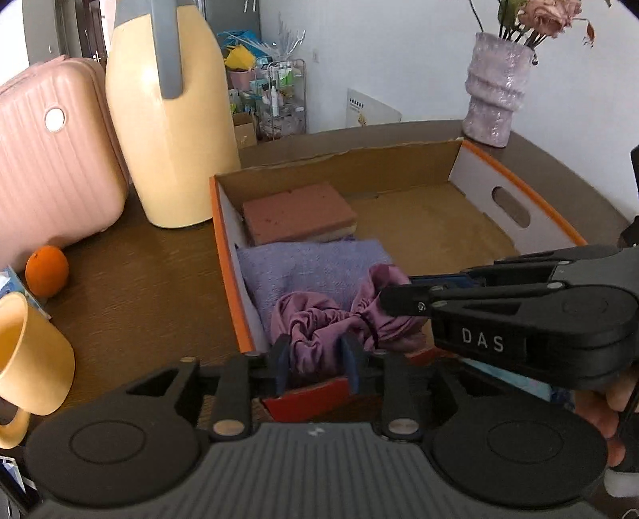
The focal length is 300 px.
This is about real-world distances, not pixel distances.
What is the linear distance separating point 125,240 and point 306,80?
1.843 meters

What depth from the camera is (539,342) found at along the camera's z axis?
68 millimetres

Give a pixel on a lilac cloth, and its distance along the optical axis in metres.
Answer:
[312,267], 0.231 metres

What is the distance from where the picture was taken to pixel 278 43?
1.868 m

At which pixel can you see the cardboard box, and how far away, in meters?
(519, 208), 0.295 meters

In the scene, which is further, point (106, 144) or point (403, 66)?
point (403, 66)

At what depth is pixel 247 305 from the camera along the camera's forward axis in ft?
0.628

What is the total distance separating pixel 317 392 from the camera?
5.50 inches

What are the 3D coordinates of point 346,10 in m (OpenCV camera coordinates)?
(0.143, -1.249, 1.057)

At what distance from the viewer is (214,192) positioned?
254 mm

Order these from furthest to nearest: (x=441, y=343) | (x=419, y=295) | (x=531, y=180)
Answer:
(x=531, y=180) > (x=419, y=295) > (x=441, y=343)

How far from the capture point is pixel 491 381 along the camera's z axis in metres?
0.078

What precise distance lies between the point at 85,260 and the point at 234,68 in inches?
96.09

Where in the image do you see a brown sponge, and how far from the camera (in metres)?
[297, 211], 0.296 metres

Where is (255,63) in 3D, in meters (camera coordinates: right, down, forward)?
(-0.465, -1.513, 1.825)

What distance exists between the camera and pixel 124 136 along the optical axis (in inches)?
9.69

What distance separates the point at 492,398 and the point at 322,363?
0.306 feet

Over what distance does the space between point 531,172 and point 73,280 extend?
2.552 feet

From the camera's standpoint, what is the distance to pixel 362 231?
1.054 feet

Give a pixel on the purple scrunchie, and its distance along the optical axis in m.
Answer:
[340, 319], 0.167 m

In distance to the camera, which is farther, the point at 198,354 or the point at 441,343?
the point at 198,354
